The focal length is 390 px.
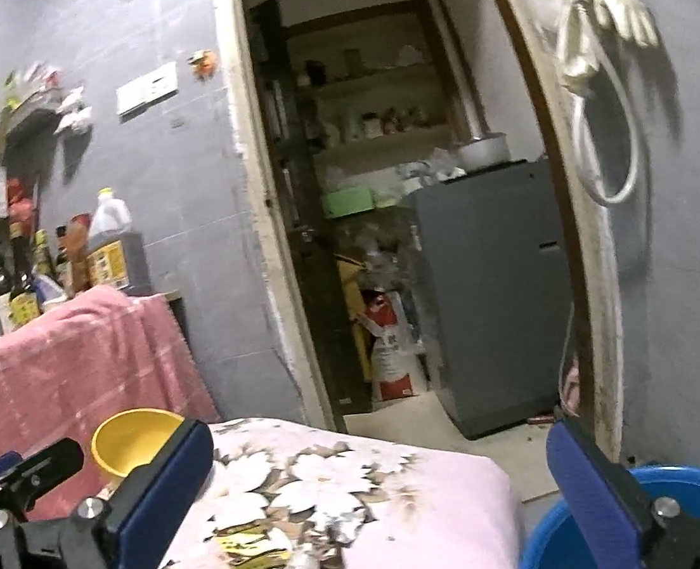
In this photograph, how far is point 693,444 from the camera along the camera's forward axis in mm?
546

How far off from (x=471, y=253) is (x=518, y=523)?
0.885 m

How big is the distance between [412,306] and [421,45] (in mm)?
1476

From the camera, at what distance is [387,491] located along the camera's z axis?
1.176 ft

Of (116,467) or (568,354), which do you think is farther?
(568,354)

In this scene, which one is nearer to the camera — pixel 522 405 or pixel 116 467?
pixel 116 467

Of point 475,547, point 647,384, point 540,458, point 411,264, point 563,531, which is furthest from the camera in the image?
point 411,264

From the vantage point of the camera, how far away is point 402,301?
174.2 cm

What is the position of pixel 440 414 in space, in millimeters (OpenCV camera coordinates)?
(357, 515, 1461)

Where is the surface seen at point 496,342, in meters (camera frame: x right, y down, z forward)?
(0.458, 0.179, 1.150)

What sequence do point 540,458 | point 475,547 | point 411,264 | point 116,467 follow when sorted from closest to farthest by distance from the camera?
point 475,547, point 116,467, point 540,458, point 411,264

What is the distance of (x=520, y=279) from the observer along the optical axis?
3.689 feet

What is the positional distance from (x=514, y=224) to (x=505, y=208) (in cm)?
5.7

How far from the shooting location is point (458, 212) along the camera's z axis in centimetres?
111.1

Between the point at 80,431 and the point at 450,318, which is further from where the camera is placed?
the point at 450,318

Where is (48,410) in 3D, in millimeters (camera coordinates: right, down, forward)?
(-389, 148, 367)

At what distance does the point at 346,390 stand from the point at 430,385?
38.1cm

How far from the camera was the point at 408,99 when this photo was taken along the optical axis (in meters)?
1.950

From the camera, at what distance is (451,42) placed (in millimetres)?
1734

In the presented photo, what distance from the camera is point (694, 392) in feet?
1.824

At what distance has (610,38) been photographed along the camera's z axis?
1.896ft

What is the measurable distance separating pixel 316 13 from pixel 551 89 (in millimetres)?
1698

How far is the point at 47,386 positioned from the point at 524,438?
4.157 feet
